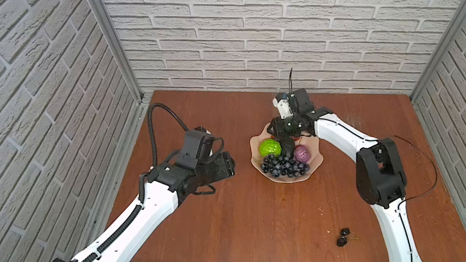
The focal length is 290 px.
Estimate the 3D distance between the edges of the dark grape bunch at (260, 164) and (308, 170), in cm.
16.2
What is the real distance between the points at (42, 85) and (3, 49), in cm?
12.8
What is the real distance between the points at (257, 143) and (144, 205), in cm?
56.2
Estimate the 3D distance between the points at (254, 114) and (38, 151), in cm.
70.8
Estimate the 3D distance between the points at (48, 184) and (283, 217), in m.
0.649
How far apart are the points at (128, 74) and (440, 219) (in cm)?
123.1
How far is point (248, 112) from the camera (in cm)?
119.2
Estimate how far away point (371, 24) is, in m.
1.039
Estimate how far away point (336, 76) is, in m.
1.217
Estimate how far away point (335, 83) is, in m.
1.246
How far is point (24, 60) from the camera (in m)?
0.659
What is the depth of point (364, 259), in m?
0.832
